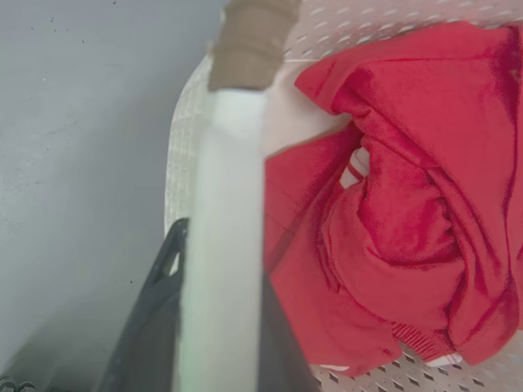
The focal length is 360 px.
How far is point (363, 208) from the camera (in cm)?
21.2
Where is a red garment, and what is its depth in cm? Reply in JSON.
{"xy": [405, 255], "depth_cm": 21.1}
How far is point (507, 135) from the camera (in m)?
0.203
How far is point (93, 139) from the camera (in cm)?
40.7
